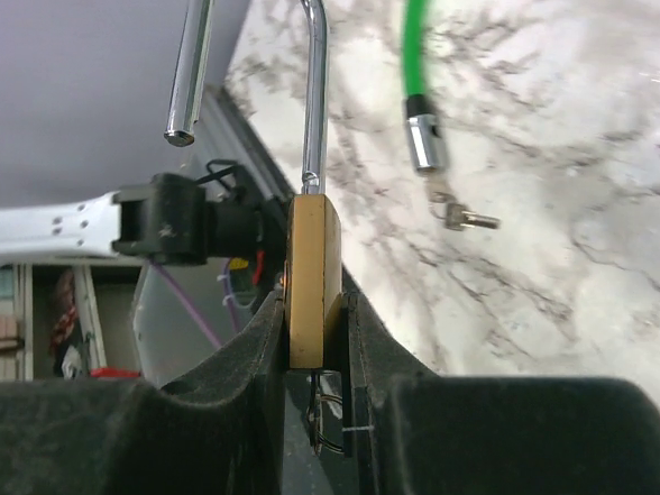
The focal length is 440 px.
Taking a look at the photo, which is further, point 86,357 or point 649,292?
point 86,357

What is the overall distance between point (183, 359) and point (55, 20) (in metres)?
0.499

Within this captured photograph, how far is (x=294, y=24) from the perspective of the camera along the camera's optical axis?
47.7 cm

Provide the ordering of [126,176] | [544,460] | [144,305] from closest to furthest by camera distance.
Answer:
1. [544,460]
2. [126,176]
3. [144,305]

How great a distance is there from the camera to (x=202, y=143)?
67.6cm

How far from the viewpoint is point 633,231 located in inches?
8.45

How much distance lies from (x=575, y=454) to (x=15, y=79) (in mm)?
713

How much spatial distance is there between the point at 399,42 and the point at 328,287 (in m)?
0.299

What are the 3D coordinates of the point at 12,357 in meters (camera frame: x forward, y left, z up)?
(1.939, 1.386, -0.481)

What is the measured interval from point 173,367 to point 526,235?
655 mm

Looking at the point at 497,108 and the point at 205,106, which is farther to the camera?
the point at 205,106

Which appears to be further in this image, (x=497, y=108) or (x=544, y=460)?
(x=497, y=108)

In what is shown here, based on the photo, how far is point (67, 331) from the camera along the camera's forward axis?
2.496 m

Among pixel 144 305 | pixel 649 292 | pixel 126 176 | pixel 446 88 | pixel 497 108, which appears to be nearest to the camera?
pixel 649 292

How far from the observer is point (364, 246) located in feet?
1.233

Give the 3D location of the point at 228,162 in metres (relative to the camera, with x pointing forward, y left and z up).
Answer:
(0.585, 0.134, 0.113)

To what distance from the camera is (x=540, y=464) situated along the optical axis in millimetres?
29

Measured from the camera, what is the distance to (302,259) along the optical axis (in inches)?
4.35

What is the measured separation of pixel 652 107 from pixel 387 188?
185 millimetres

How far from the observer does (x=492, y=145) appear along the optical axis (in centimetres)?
28.0

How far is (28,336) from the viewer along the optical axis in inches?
80.43

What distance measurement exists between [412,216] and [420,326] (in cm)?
8.2

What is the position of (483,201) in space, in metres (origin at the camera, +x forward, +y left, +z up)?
(0.284, -0.100, 0.030)
